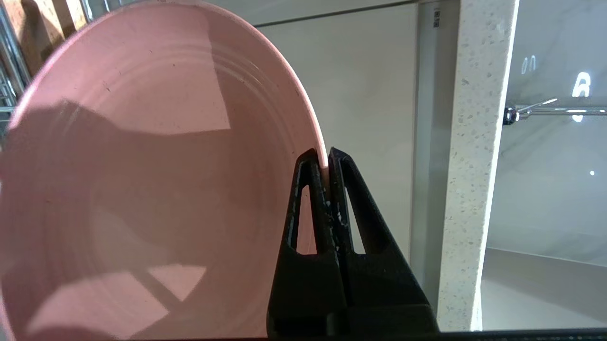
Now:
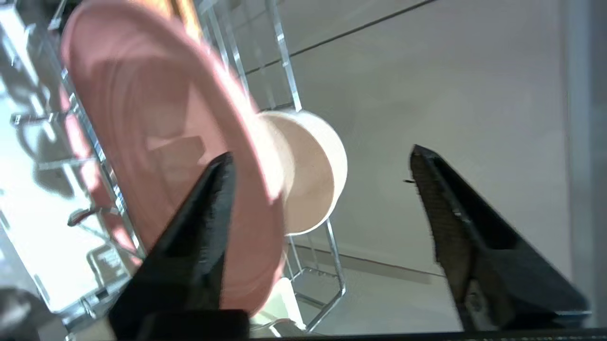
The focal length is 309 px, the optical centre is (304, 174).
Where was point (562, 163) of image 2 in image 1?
[407, 168]
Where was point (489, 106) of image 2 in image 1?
[360, 116]
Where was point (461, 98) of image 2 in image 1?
[339, 106]
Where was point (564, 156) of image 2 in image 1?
[408, 162]
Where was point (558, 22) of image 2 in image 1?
[409, 57]
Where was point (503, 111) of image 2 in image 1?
[369, 121]
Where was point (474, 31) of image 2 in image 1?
[352, 51]
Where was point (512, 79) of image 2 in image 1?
[377, 96]
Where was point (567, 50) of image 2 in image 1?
[414, 80]
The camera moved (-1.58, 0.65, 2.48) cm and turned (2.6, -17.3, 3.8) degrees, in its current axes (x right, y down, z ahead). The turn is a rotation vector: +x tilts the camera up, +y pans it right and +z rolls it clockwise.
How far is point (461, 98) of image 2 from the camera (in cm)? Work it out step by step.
In image 1: (339, 106)
Lens distortion: small
Corrected for the turn = (339, 106) rotated by (-2.6, 17.3, -3.8) degrees = (434, 110)
Parallax in x = 434 - 461 = -27 px
Pixels from centre = 434 - 304 = 130 px
Depth = (focal length * move right - pixels from centre * move ahead) / parallax = (309 * (-1.58) - 130 * 2.48) / (-27) = (-488.22 - 322.4) / (-27) = -810.62 / (-27) = 30.0 cm
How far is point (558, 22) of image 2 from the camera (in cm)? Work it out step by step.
In image 1: (409, 57)
Lens distortion: small
Corrected for the turn = (409, 57) rotated by (-2.6, 17.3, -3.8) degrees = (516, 44)
Parallax in x = 516 - 558 = -42 px
Pixels from centre = 516 - 304 = 212 px
Depth = (focal length * move right - pixels from centre * move ahead) / parallax = (309 * (-1.58) - 212 * 2.48) / (-42) = (-488.22 - 525.76) / (-42) = -1013.98 / (-42) = 24.1 cm
